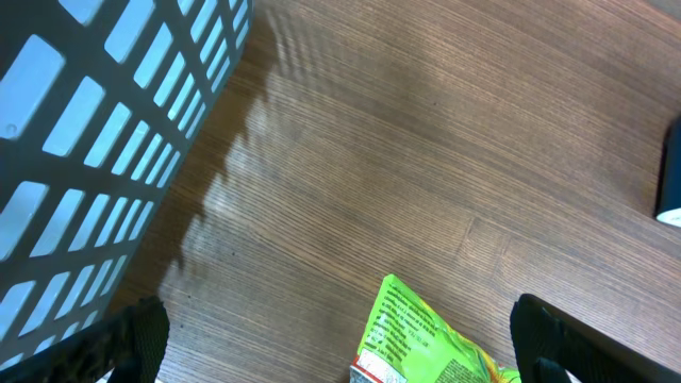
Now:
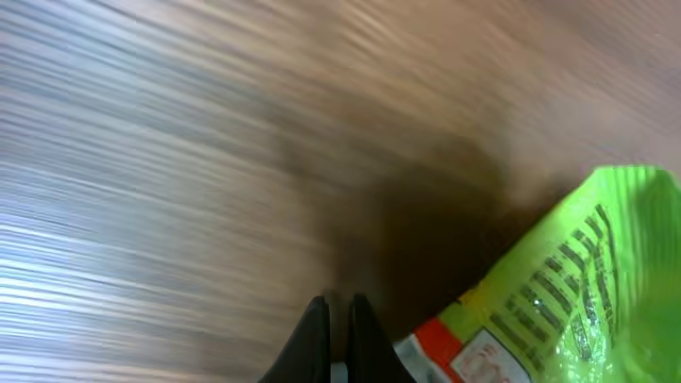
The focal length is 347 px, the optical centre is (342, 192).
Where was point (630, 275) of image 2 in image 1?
out of view
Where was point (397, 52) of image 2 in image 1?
[457, 310]
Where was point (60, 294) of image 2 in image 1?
out of view
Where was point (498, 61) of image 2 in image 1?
[493, 314]
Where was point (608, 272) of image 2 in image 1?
out of view
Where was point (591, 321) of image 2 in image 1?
out of view
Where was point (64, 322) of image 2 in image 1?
out of view
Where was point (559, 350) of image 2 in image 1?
out of view
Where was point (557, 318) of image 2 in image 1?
out of view
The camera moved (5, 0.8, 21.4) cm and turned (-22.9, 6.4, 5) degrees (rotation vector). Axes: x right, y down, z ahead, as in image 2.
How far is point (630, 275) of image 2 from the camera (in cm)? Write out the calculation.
In image 1: out of view, so can't triangulate
Depth by eye ≈ 8.6 cm
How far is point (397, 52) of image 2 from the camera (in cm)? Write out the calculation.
In image 1: (457, 310)
Lens distortion: small
With the camera's turn undone = (457, 310) rotated by (22.9, -6.4, -5) degrees = (414, 158)
Disparity in y = 158 - 52 = 106 px
Pixels from centre = 158 - 192 = -34 px
Depth = (focal length · move down - pixels from centre · move ahead) / disparity = (347 · 0.8 - (-34) · 21.4) / 106 = (277.6 - (-727.6)) / 106 = 1005.2 / 106 = 9.5 cm
